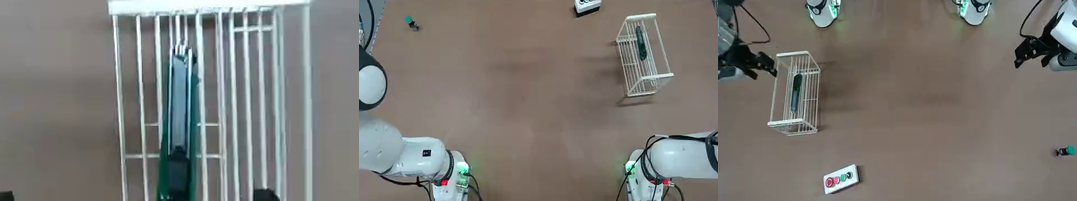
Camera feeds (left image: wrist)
depth at the knife at pixel <179, 132>: 387 mm
horizontal and vertical TCP correction for the rack at pixel <211, 0>: 52 mm right / 75 mm up
forward reach from fingertips to the rack at pixel <211, 0>: 202 mm
the knife at pixel <179, 132> left-right offset from the gripper axis: 26 mm right
